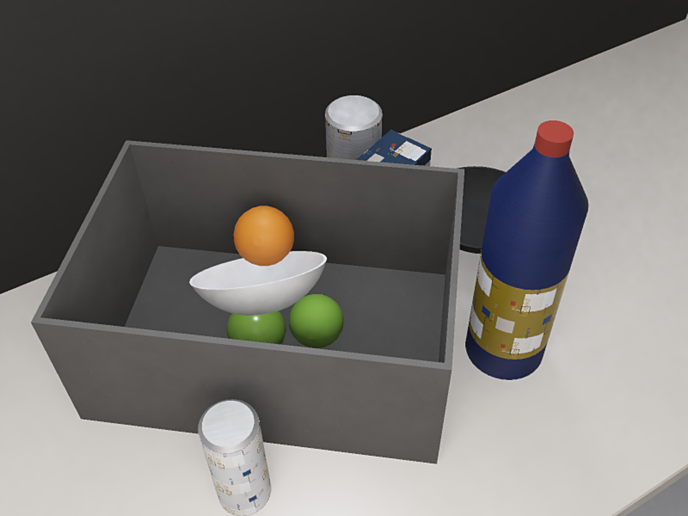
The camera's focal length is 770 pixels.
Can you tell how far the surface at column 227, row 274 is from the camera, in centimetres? 86.9 cm.
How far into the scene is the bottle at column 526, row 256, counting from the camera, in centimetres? 70.3 cm.
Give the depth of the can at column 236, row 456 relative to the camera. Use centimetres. 65.9 cm.
